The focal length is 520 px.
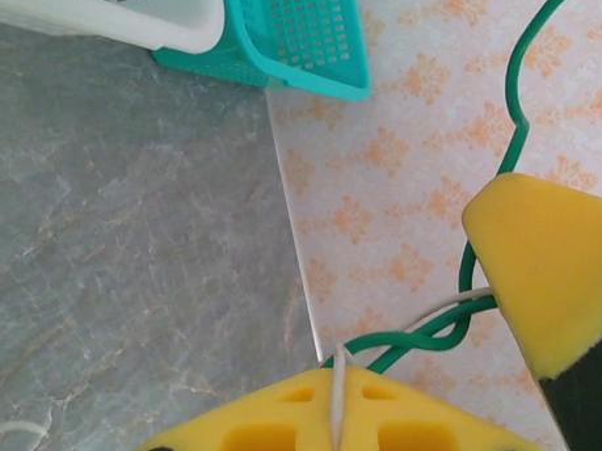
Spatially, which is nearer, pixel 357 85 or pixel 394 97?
pixel 357 85

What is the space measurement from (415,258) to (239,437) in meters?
0.551

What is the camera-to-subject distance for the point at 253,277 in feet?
1.612

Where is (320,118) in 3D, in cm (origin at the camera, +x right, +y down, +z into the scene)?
(2.5, -13.2, 63.0)

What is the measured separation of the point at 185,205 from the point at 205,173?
0.136ft

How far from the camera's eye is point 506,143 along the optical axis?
540 mm

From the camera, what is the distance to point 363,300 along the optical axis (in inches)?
25.27

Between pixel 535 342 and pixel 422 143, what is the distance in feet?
1.696

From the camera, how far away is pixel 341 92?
473mm

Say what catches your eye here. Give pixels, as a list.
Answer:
- white cable (441, 307)

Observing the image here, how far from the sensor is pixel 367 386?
0.084 m

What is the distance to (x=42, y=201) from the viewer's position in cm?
31.0

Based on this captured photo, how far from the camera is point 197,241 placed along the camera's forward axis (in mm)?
429

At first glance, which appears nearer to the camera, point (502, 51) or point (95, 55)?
point (95, 55)

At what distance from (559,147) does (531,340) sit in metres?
0.499

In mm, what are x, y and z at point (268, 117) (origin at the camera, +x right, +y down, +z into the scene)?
(-35, -118, 559)

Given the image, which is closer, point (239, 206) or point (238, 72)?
point (238, 72)

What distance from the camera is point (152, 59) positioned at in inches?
16.11
